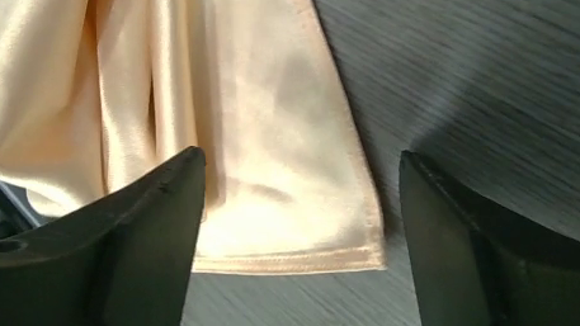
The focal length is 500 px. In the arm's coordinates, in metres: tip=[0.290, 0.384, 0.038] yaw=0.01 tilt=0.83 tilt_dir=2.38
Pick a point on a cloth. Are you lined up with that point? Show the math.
Cloth: pixel (108, 13)
Spot straight below the gripper: (339, 142)
Gap right in the picture ≈ -0.094 m
Gap up in the picture ≈ 0.037 m
Picture right, in the arm's axes = (cos(yaw), sin(yaw)) = (cos(0.01), sin(0.01)) = (1.000, 0.010)
Picture up, in the arm's axes = (-sin(yaw), cos(yaw)) = (-0.010, 1.000)
Move = gap right × picture right + gap up × picture up = -0.094 × (1.000, 0.010) + 0.037 × (-0.010, 1.000) = (-0.094, 0.036) m
Goal = tip + move = (0.290, 0.384) + (-0.094, 0.036) = (0.196, 0.420) m
Distance to move = √((-0.094)² + 0.036²) = 0.101 m
Lined up (within 0.02 m)? 0.101 ≥ 0.02, so no
